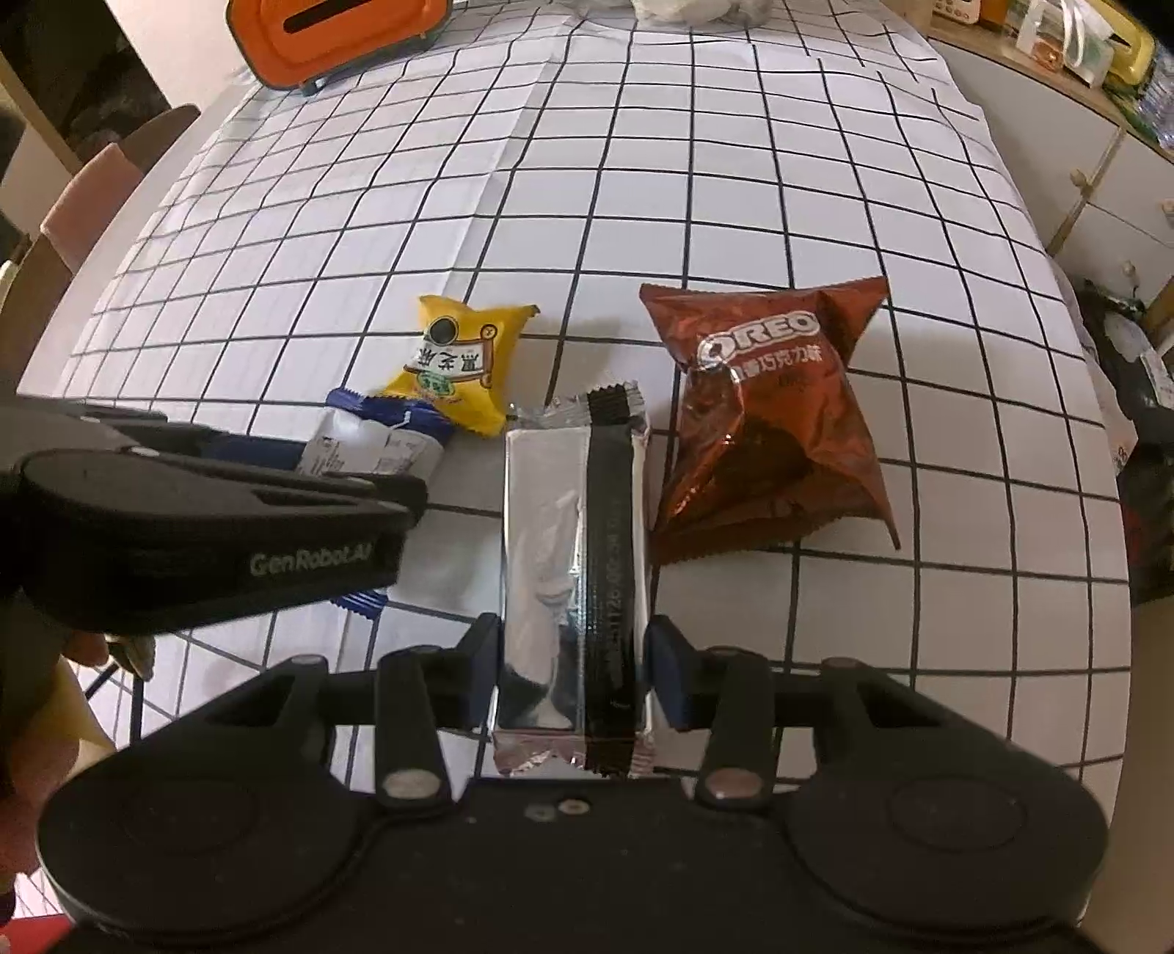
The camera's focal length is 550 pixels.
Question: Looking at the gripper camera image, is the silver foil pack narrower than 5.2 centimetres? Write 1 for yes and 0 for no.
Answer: 1

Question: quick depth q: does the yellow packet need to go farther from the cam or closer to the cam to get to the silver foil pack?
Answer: Closer

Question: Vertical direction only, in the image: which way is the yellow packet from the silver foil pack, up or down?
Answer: Up

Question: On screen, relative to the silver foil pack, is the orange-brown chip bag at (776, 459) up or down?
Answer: Up

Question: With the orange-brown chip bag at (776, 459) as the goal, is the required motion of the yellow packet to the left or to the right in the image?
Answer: Right

